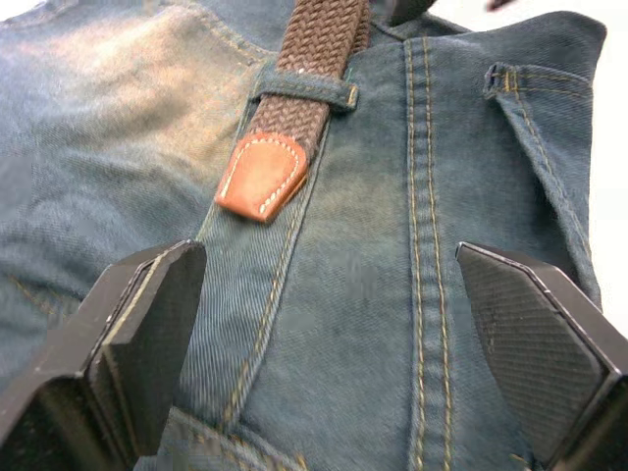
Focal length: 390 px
measured depth of the surface at [114, 396] = 57 mm
measured depth of the surface at [574, 363] = 61 mm
excess range of the surface at [263, 40] relative to the surface at [418, 173] = 42 mm
